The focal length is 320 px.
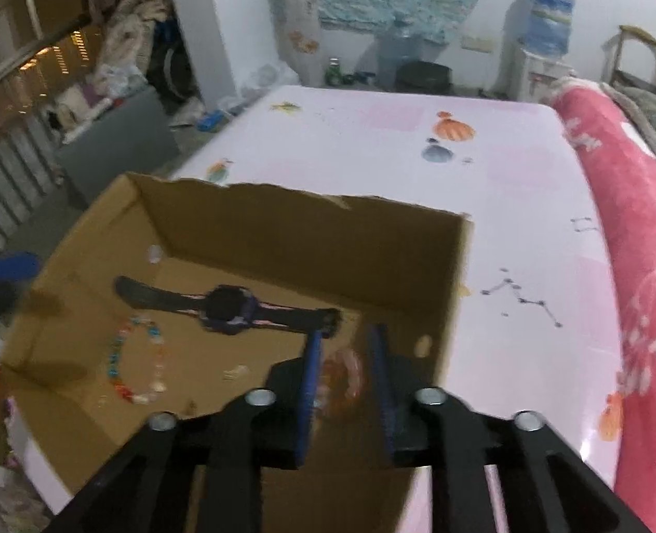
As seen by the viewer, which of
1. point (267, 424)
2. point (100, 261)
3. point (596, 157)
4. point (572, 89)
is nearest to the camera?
point (267, 424)

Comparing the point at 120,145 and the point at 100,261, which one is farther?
the point at 120,145

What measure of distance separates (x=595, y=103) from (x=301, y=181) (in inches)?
20.44

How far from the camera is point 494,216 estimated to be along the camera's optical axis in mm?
291

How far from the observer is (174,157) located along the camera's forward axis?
4.633 feet

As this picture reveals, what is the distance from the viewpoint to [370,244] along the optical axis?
0.653 feet

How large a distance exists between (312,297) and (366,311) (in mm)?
48

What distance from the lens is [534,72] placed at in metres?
1.10

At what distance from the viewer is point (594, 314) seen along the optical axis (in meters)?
0.20

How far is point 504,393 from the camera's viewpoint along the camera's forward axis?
18.9cm

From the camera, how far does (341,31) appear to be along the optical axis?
147.4 cm

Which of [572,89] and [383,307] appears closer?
[383,307]

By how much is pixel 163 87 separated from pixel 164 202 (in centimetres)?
185.4

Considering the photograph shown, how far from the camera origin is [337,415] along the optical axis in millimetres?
203

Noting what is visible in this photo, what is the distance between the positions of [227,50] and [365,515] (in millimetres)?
1774

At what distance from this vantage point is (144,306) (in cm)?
28.5

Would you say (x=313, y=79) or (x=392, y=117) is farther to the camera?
(x=313, y=79)

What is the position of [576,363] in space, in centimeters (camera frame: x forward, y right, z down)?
(18.0, 18.7, 7.6)

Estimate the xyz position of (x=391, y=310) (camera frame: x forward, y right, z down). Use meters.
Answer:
(0.247, 0.050, 0.035)

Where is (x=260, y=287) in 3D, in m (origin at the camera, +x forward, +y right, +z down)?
(0.281, -0.060, 0.018)

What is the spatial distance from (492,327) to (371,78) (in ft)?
5.98

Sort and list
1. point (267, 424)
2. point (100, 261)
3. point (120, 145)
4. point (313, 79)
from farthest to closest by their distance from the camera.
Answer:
point (313, 79)
point (120, 145)
point (100, 261)
point (267, 424)

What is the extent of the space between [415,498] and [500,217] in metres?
0.27
